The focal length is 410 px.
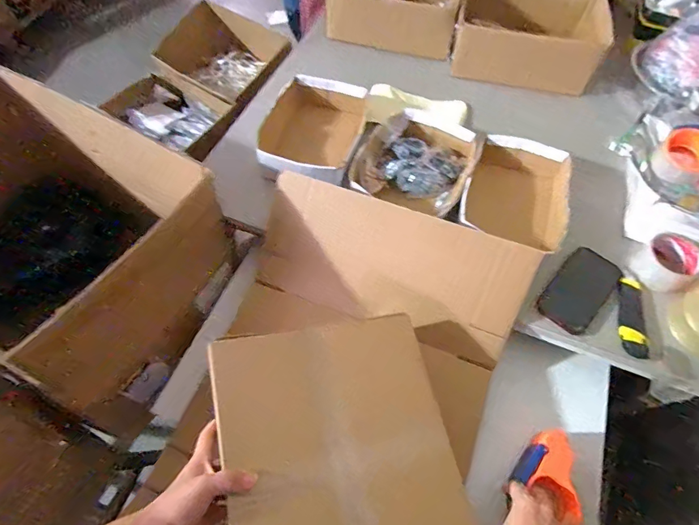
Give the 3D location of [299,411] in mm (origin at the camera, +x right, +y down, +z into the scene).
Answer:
(-63, 188, 523)

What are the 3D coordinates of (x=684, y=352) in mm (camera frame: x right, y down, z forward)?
(514, 139, 636)

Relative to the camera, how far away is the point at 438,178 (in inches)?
31.09

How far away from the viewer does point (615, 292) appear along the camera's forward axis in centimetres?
70.0

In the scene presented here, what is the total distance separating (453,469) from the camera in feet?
1.798

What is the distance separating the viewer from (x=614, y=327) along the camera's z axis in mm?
668

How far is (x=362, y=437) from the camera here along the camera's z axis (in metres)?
0.546

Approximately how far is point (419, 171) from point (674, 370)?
1.722ft

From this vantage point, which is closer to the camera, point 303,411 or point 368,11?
point 303,411

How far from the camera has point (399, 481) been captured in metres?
0.536

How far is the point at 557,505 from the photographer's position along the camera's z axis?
1.788 ft

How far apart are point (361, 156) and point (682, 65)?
76.6 cm

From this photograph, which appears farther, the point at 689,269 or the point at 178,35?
the point at 178,35

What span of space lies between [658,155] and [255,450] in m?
0.802

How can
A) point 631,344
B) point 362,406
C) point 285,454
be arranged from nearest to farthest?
point 285,454, point 362,406, point 631,344

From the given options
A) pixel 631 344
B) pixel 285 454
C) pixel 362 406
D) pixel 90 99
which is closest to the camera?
pixel 285 454

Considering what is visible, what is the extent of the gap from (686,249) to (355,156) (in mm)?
584

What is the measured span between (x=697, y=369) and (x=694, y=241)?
207mm

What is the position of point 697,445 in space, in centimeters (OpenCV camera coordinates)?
(68.2, 35.9, 81.2)

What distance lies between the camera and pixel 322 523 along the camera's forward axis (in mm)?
485

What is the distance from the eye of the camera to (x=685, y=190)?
69.8cm

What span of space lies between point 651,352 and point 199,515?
673mm

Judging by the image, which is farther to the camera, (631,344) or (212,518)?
(631,344)
